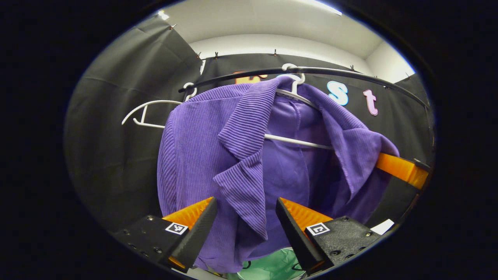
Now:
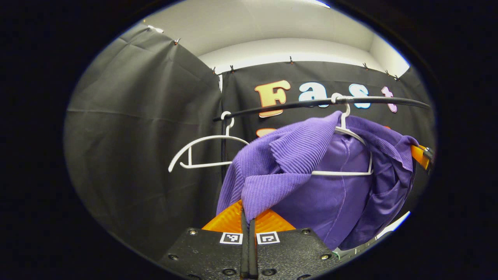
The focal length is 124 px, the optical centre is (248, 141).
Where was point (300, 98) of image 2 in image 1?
hidden
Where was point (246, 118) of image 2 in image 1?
hidden
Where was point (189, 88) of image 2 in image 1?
[169, 66]
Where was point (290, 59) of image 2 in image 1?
[274, 51]
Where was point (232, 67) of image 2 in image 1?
[216, 54]
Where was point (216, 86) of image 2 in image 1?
[196, 69]
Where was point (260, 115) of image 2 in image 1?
hidden
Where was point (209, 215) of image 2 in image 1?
hidden
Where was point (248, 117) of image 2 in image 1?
hidden
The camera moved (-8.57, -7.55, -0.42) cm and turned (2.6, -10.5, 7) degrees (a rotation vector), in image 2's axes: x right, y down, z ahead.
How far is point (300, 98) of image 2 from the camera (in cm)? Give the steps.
In image 1: hidden, so can't triangulate
Estimated depth ≈ 74.3 cm
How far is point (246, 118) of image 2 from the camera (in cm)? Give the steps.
In image 1: hidden, so can't triangulate
Estimated depth ≈ 90.1 cm
